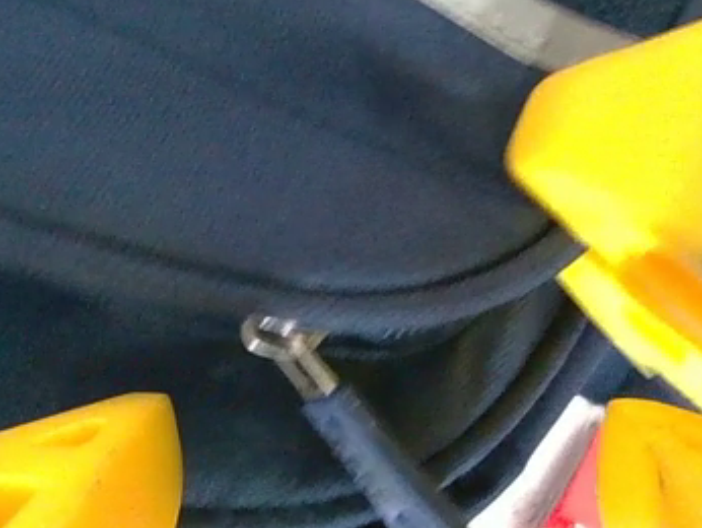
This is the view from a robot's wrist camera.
What's the distance to pixel (262, 504) from the camera position?
4.4 in.
what is distance of pixel (181, 480) to the camera
4.0 in.
I need to know which of pixel (489, 177) and pixel (33, 522) is farther from the camera.
Pixel (489, 177).
In this image, is pixel (289, 181) over 7 in away from the camera? (Y/N)
N.
What's the camera's distance to pixel (222, 250)?
3.7 in.
i need the depth for pixel (157, 11)
3.8 in.
For the log: distance between pixel (181, 480) and pixel (222, 250)?
1.2 in.
